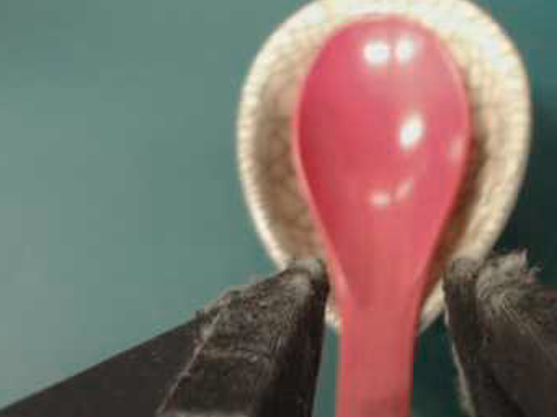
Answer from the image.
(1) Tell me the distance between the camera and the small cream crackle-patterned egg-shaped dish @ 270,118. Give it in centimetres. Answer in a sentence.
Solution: Along the camera's viewing axis, the small cream crackle-patterned egg-shaped dish @ 270,118 is 23.6 centimetres out.
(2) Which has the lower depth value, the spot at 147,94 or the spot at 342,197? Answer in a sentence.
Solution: Between the spot at 147,94 and the spot at 342,197, the lens is nearest to the spot at 342,197.
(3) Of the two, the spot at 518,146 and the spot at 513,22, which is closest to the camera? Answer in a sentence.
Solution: Checking the spot at 518,146 against the spot at 513,22, the one with less depth is the spot at 518,146.
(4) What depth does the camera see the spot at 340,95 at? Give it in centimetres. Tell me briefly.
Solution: The spot at 340,95 sits 23.4 centimetres from the camera.
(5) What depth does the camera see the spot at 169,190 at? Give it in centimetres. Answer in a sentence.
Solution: The spot at 169,190 lies at roughly 25.6 centimetres from the camera.
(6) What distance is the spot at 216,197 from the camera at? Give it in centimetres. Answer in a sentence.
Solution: The spot at 216,197 lies at roughly 25.3 centimetres from the camera.
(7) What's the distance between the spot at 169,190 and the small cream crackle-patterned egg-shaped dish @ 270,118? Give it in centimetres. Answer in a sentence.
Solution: The real-world distance between the spot at 169,190 and the small cream crackle-patterned egg-shaped dish @ 270,118 is approximately 3.5 centimetres.
